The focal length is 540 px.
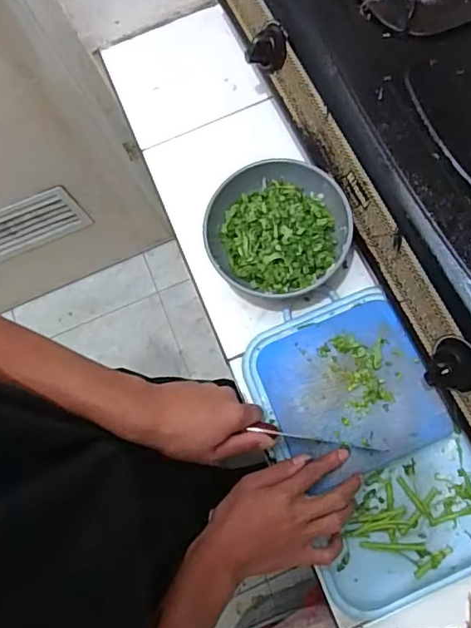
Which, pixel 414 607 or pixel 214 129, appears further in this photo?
pixel 214 129

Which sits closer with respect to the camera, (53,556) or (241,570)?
(53,556)

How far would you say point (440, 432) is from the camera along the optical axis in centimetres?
54.7

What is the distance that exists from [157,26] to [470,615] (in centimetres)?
80.7

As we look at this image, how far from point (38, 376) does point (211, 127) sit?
16.09 inches

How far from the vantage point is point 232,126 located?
27.75 inches

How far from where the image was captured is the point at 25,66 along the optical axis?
821 millimetres

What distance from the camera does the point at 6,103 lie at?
87.2 cm

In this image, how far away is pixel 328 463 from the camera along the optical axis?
0.546 meters

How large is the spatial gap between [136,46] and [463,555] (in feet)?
2.442

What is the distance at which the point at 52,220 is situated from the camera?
122.6 centimetres

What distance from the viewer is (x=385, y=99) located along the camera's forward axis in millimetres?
543

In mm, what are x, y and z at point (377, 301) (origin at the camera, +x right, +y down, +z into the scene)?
(162, -15, 593)

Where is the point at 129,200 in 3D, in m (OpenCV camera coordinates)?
(-0.231, -0.255, 1.225)

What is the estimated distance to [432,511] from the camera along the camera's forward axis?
1.805 feet

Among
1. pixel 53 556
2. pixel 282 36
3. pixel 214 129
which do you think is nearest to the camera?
pixel 53 556

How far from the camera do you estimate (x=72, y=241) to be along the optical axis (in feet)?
4.358

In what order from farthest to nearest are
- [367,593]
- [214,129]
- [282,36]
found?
[214,129]
[282,36]
[367,593]

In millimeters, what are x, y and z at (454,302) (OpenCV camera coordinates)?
(214, -12, 503)

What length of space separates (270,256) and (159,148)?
0.772 ft

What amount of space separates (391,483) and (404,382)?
10.7cm

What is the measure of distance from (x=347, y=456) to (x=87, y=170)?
797mm
